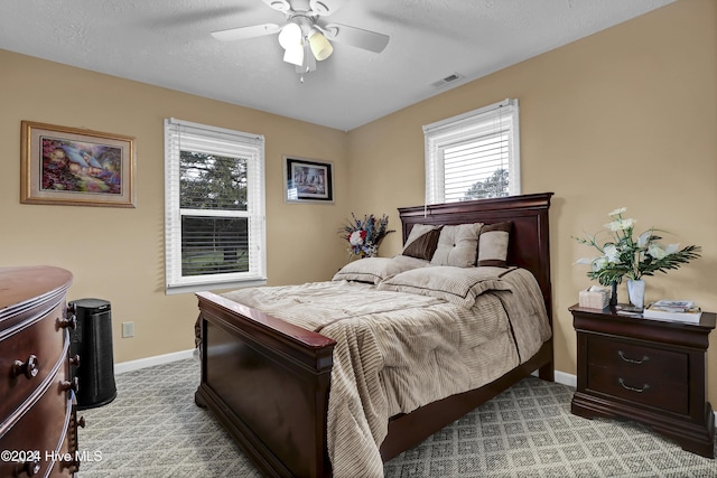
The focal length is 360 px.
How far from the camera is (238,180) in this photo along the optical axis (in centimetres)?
391

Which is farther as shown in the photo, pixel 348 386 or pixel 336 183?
pixel 336 183

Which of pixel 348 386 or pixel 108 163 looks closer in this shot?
pixel 348 386

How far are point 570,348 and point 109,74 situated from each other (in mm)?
4378

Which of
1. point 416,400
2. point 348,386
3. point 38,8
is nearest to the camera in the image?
point 348,386

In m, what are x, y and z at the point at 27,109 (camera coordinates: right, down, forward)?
(-2.53, -0.99, 2.79)

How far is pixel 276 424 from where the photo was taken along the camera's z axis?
1.65 meters

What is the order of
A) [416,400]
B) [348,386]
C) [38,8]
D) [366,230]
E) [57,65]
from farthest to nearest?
[366,230] > [57,65] > [38,8] > [416,400] > [348,386]

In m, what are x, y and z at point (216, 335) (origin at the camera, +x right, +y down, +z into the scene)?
(-0.88, 0.60, 2.27)

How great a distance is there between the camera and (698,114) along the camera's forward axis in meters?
2.21

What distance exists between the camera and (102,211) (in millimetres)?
3094

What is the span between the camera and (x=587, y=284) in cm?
268

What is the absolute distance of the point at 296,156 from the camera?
432 centimetres

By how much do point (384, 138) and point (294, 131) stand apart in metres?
1.08

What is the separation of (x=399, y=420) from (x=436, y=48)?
2.60 meters

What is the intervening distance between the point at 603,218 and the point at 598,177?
0.30 metres

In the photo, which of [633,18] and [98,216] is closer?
[633,18]

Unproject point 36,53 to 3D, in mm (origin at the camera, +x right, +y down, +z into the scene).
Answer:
(-2438, -1408, 2760)

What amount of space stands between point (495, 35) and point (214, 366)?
3.00 metres

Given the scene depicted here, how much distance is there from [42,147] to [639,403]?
4.44 meters

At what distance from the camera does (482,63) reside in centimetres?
305

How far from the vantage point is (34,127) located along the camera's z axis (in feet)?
9.17

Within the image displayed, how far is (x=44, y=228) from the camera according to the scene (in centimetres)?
284
